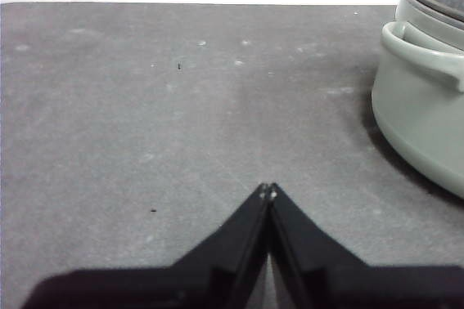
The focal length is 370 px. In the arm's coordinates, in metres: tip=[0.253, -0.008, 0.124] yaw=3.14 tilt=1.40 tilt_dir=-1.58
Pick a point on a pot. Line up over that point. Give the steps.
Pot: pixel (458, 121)
Where the gripper would land: below the image
Offset right in the image ≈ 0.131 m
Offset up in the image ≈ 0.116 m
Image right, in the arm's axes = (cos(yaw), sin(yaw)) = (cos(3.14), sin(3.14)) = (-1.000, 0.002)
Image up, in the arm's axes = (-sin(yaw), cos(yaw)) = (-0.002, -1.000)
Move = offset right × image right + offset up × image up = 0.131 × (-1.000, 0.002) + 0.116 × (-0.002, -1.000) = (-0.131, -0.116) m
Target = tip + move = (0.253, -0.008) + (-0.131, -0.116) = (0.122, -0.124) m
Distance to move = √((-0.131)² + (-0.116)²) = 0.175 m
Lined up before the move (within 0.02 m)? 0.175 ≥ 0.02, so no
